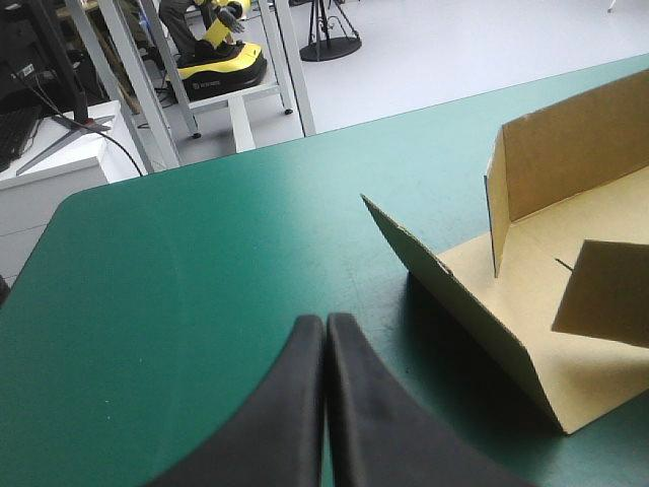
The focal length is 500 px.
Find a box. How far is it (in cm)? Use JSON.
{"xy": [566, 180], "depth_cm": 44.4}
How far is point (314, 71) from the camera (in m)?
3.262
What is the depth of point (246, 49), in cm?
339.9
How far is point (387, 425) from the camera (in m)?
0.072
